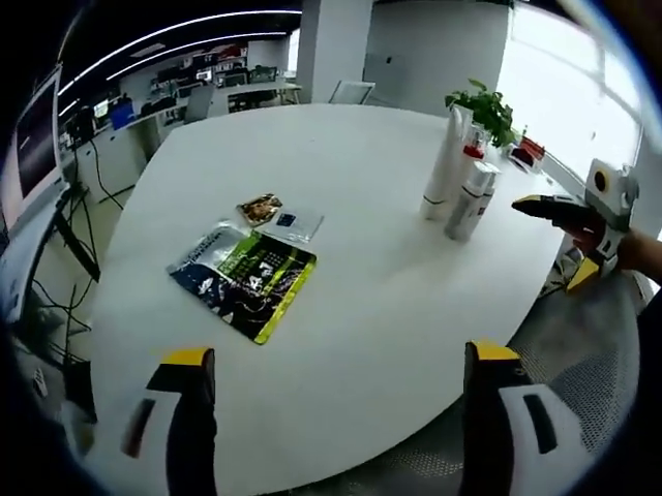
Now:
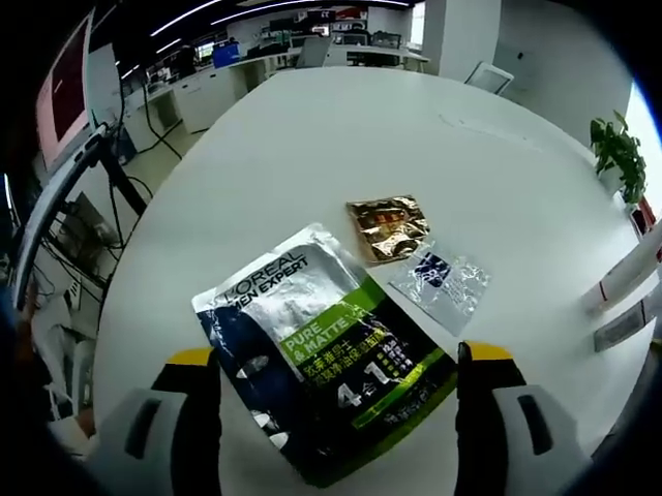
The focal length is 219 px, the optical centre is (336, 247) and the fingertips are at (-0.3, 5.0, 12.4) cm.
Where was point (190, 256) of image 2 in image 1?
[155, 253]
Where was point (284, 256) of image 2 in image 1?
[210, 235]
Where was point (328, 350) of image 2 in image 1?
[240, 264]
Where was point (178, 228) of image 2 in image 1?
[140, 244]
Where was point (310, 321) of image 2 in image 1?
[228, 256]
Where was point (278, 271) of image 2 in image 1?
[208, 241]
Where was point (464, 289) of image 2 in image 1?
[306, 223]
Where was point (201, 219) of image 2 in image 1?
[155, 235]
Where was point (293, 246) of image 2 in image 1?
[213, 230]
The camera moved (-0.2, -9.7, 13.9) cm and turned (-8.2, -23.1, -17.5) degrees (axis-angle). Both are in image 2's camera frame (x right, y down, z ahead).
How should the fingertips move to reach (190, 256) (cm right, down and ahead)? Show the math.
Match in image 1: (155, 253)
Lens distortion: too large to triangulate
Depth ≈ 16.4 cm
Right of the camera ≈ -13.0 cm
Down from the camera ≈ 0.9 cm
Offset = (right, down, depth) − fingertips = (-13.0, 0.9, 16.4) − (-0.3, 5.0, 12.4) = (-12.7, -4.1, 4.0) cm
If I closed now, would that point be between the fingertips? no
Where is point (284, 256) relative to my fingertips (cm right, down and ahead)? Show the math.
Match in image 1: (210, 235)
Lens distortion: too large to triangulate
Depth ≈ 16.1 cm
Right of the camera = (x − centre x) × depth ÷ focal length = (284 − 336) × 16.1 ÷ 219 = -3.8 cm
Down from the camera = (y − centre y) × depth ÷ focal length = (256 − 247) × 16.1 ÷ 219 = 0.7 cm
Offset = (right, down, depth) − fingertips = (-3.8, 0.7, 16.1) − (-0.3, 5.0, 12.4) = (-3.5, -4.3, 3.7) cm
If I closed now, would that point be between the fingertips? no
